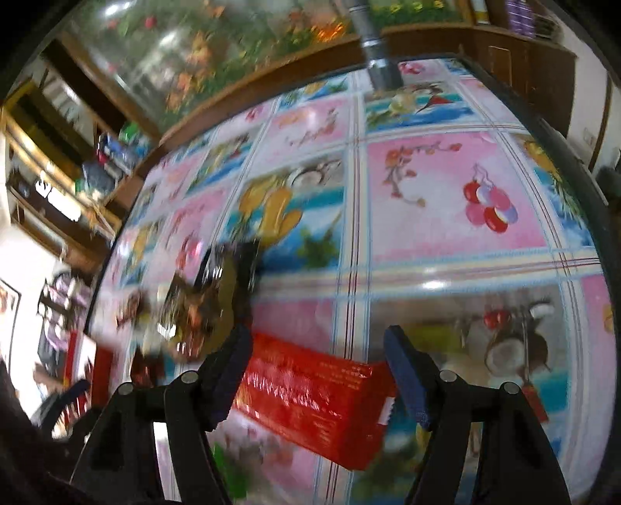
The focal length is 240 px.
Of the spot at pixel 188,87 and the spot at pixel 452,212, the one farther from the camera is the spot at pixel 188,87.
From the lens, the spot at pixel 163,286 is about 0.24m away.
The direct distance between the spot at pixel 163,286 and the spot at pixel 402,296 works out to 0.25m.
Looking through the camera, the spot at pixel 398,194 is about 0.16m away.
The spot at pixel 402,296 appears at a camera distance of 0.13m.
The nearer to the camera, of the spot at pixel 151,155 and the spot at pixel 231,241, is the spot at pixel 231,241.
